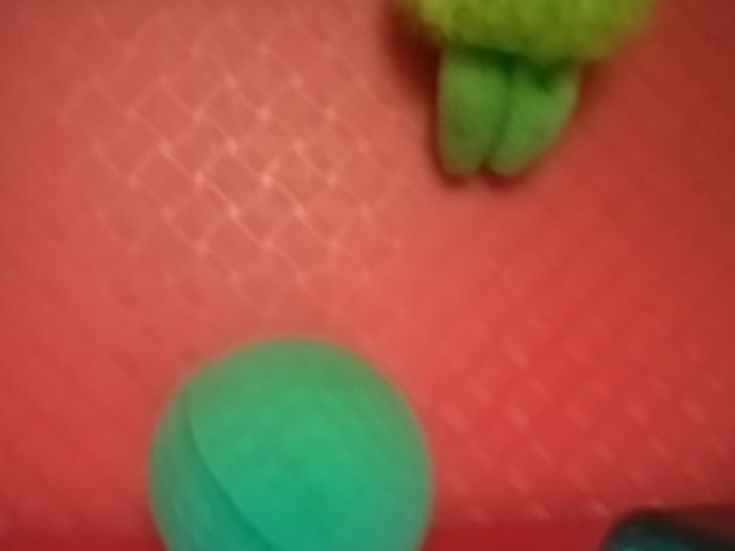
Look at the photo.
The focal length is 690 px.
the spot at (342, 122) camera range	13.3 centimetres
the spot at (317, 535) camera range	8.3 centimetres
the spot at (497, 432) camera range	12.8 centimetres
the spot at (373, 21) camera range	13.6 centimetres
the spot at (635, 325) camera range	13.4 centimetres
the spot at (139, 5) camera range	13.1 centimetres
